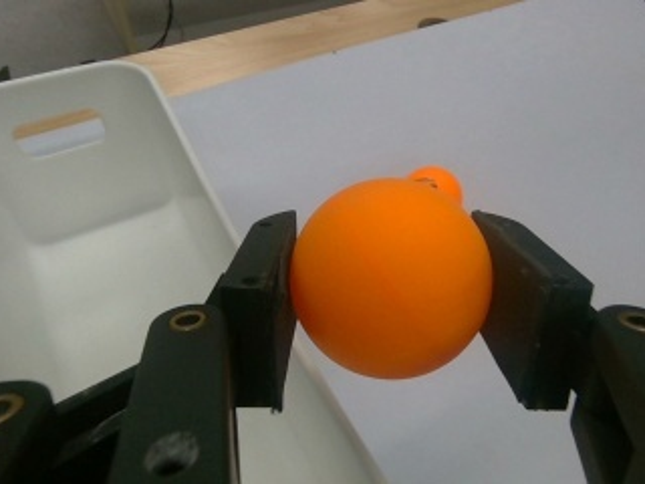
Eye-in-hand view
Q1. Need to know the nearer one: the spot at pixel (440, 454) or the spot at pixel (200, 216).
A1. spot at pixel (440, 454)

Q2. Work out how far the spot at pixel (529, 436) is from the bin at pixel (3, 251). In cm, please. Leave out the unit.
A2. 29.0

Q3. Tell me which of the bin at pixel (3, 251) and the spot at pixel (182, 212) is more distant from the lens.
A3. spot at pixel (182, 212)

